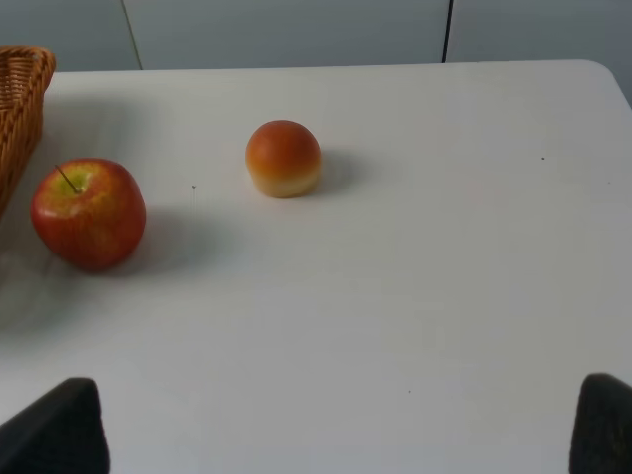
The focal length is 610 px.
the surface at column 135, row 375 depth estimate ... 16.3 in.
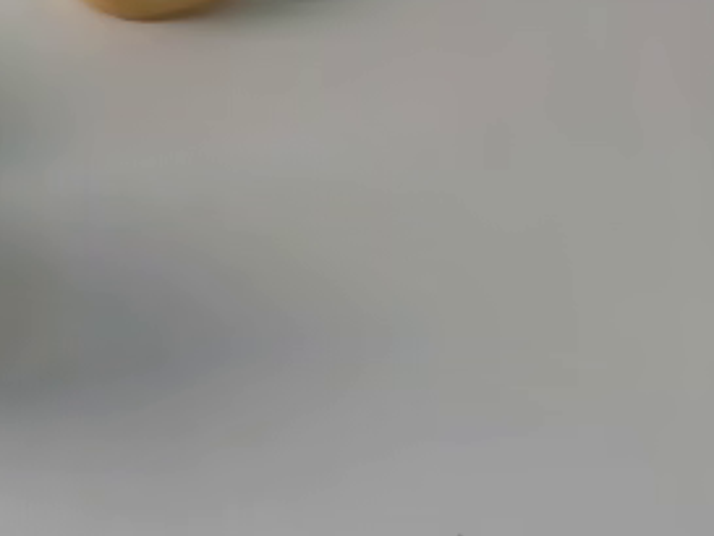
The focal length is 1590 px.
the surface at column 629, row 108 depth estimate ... 20.2 in.
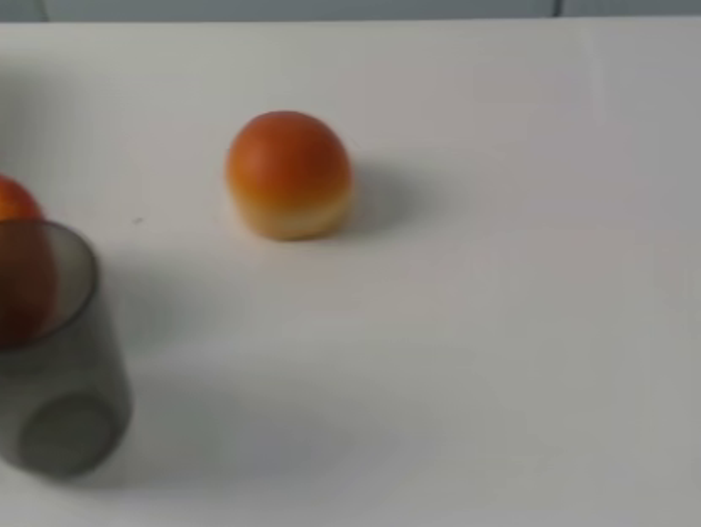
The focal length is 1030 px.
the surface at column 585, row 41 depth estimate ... 26.0 in.
